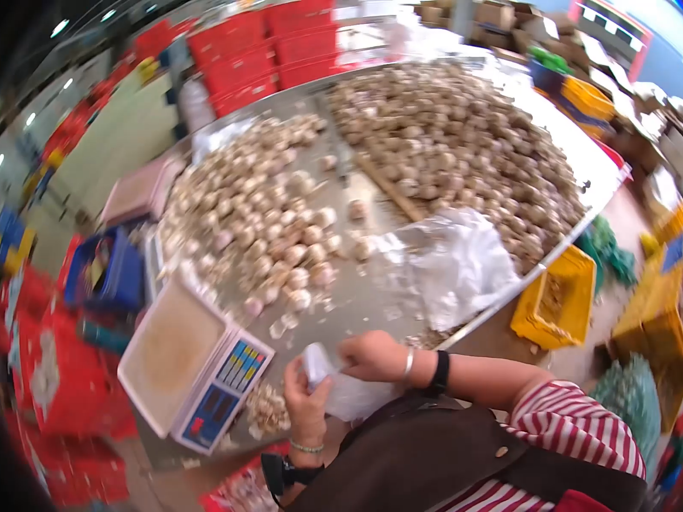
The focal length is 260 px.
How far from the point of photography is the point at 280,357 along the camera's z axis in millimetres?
553

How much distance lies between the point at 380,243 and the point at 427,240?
4.77 inches

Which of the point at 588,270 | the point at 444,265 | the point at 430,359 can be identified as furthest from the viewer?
the point at 588,270

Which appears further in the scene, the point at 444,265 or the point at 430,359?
the point at 444,265

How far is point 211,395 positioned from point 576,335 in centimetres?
149.6

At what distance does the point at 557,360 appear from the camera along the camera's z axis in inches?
40.48

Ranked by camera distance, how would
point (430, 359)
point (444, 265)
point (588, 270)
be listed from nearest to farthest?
point (430, 359), point (444, 265), point (588, 270)

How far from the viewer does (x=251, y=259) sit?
0.648 metres

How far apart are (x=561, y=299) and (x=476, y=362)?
4.522 feet

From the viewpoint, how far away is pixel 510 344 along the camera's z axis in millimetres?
1117

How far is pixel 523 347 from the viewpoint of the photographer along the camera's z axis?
111.5cm

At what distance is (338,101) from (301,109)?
0.612 feet

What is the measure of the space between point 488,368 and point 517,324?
1077 mm

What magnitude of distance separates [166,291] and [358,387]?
0.469 metres

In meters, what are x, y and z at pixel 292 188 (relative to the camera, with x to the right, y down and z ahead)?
(-0.152, -0.207, 0.776)

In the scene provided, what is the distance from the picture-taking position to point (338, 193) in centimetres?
77.8

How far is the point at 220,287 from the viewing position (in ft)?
2.161

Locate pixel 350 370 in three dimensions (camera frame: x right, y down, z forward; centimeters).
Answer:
(1.1, 17.7, 37.6)

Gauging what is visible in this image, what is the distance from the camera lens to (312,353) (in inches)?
14.79

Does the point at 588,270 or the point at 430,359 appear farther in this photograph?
the point at 588,270

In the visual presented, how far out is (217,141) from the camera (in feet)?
2.927

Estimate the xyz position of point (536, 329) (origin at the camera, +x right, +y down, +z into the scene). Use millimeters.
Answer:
(949, 367, 985)
